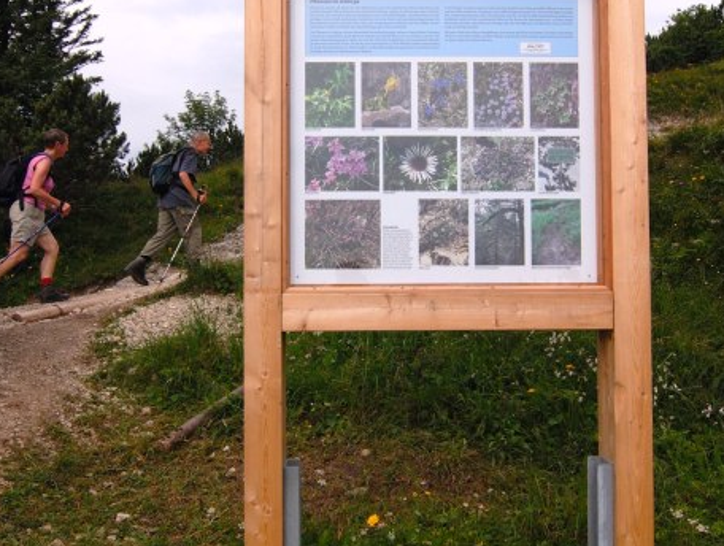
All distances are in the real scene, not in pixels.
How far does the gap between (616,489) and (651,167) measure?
647 cm

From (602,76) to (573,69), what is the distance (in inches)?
4.3

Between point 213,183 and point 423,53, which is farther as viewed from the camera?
point 213,183

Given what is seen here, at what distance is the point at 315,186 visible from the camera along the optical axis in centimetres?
273

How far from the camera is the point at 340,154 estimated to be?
108 inches

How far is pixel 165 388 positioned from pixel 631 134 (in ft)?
11.9

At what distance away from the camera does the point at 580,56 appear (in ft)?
9.06

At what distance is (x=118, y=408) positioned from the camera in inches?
197

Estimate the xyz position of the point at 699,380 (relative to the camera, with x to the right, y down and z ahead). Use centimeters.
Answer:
(202, 64, 444)

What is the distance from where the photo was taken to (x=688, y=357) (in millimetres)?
4657

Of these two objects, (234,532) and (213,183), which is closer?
(234,532)

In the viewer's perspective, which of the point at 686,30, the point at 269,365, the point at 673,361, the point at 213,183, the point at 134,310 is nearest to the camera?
the point at 269,365

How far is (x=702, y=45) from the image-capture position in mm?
16972

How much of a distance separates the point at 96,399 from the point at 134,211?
8791 mm

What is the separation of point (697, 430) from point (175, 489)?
9.27ft

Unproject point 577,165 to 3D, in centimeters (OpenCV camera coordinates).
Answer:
(80, -40, 276)

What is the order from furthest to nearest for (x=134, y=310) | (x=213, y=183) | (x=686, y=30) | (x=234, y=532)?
(x=686, y=30), (x=213, y=183), (x=134, y=310), (x=234, y=532)

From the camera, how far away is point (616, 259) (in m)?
2.70

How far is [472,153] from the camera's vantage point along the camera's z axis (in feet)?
9.01

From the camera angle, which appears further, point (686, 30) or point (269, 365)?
point (686, 30)

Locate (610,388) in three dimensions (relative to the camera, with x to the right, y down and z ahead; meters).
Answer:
(0.93, 0.43, 2.76)

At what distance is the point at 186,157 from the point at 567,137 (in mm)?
6904

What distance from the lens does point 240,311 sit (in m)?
6.95
